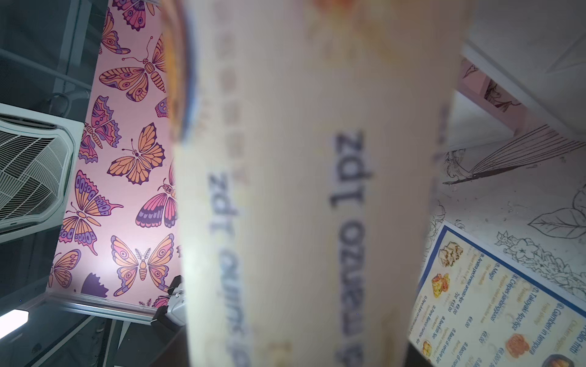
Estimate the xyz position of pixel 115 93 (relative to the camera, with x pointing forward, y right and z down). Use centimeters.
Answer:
(72.6, -60.7, -28.5)

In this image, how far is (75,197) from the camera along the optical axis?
0.729 meters

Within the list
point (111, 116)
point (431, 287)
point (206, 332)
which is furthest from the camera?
point (111, 116)

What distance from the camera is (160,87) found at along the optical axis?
2.418ft

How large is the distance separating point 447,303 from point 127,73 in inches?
40.60

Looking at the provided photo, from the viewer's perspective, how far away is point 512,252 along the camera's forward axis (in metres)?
0.221

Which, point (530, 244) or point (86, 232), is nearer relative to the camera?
point (530, 244)

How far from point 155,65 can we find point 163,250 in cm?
62.2

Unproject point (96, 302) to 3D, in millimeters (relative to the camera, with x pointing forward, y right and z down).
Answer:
(735, -683, 408)

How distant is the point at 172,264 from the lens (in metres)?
0.766

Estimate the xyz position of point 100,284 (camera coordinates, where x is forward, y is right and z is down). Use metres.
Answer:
(0.745, -0.678, 0.353)

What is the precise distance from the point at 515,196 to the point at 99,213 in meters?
1.063

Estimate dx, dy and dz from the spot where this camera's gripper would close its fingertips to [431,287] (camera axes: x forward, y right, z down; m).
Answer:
(0.210, 0.213, 0.097)

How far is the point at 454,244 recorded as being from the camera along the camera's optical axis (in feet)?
0.935

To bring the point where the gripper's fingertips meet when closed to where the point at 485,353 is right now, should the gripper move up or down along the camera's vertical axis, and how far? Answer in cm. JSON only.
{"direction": "down", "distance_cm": 12.6}

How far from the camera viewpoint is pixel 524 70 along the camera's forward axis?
0.514 ft

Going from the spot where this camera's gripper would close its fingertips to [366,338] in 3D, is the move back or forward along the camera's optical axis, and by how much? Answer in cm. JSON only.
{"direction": "back", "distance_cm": 2.9}

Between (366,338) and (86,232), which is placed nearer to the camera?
(366,338)

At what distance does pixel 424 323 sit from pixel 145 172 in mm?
874

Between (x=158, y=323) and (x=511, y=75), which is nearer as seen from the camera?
(x=511, y=75)

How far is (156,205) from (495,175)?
0.897 meters

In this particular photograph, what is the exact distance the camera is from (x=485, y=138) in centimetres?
26.5

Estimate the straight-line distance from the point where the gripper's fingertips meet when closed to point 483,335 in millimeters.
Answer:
280

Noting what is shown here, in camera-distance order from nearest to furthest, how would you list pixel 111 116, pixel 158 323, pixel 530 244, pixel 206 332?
pixel 206 332, pixel 530 244, pixel 158 323, pixel 111 116

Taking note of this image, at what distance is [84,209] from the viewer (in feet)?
2.404

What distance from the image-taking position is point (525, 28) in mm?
132

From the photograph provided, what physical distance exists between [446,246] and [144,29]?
1.026m
